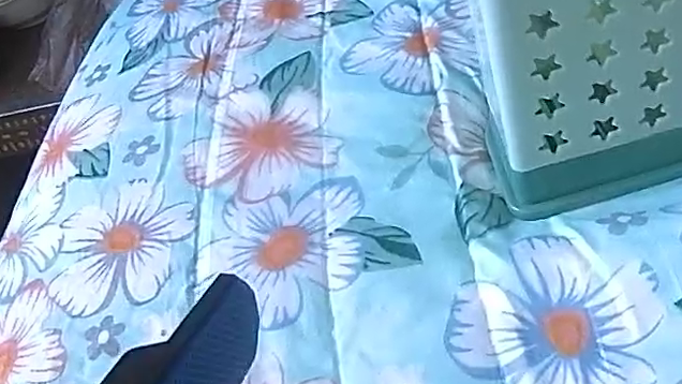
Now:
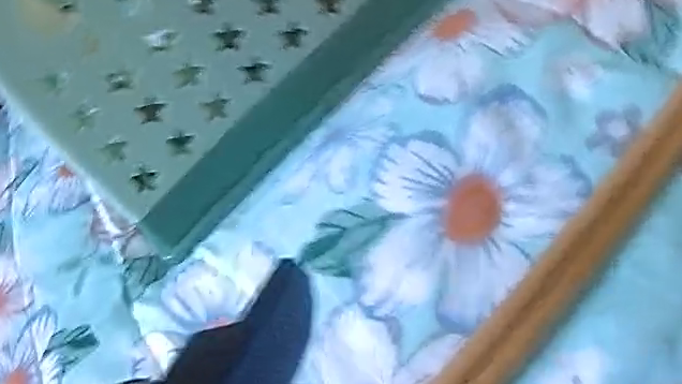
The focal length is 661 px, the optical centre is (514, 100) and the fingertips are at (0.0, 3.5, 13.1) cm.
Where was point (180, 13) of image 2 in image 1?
out of view
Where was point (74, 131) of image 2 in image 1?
[528, 73]
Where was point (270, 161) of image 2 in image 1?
[657, 178]
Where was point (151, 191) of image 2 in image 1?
[551, 153]
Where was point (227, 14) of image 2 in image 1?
out of view
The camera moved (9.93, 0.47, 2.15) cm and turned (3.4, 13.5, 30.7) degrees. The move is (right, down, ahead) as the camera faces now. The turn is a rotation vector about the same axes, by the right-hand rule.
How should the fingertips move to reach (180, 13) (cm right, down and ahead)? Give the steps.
In image 1: out of view, so can't triangulate
Depth ≈ 19.4 cm
Right of the camera ≈ -10.9 cm
Down from the camera ≈ -2.8 cm
Offset = (right, down, depth) - fingertips = (-10.9, -2.8, 19.4) - (0.0, 3.5, 13.1) = (-10.9, -6.3, 6.3) cm
Would the fingertips close on that exact spot? no
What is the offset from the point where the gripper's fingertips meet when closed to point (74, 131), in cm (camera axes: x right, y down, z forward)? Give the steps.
In image 1: (528, 73)
Lens distortion: too large to triangulate
Depth ≈ 17.9 cm
Right of the camera ≈ -14.2 cm
Down from the camera ≈ 1.0 cm
Offset = (right, down, depth) - fingertips = (-14.2, 1.0, 17.9) - (0.0, 3.5, 13.1) = (-14.2, -2.5, 4.8) cm
Would the fingertips close on that exact spot? no
